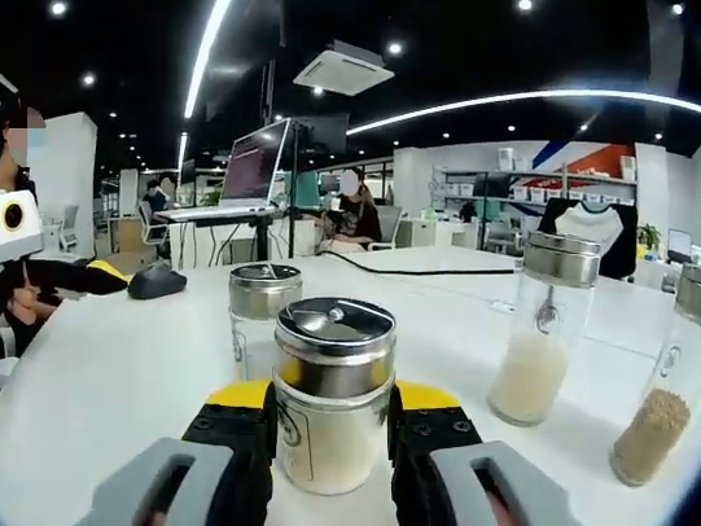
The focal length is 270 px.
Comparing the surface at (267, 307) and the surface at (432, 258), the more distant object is the surface at (432, 258).
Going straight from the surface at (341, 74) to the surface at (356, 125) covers 2.22 meters.
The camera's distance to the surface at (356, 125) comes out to 4.81 meters.
